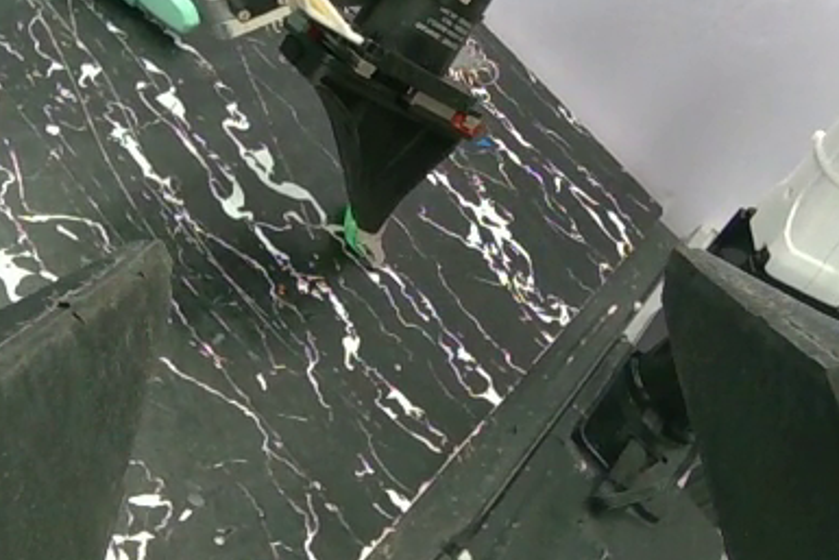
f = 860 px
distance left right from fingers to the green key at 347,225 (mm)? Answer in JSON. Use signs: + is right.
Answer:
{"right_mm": -46}
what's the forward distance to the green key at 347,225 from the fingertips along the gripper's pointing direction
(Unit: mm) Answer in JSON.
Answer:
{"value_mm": 219}
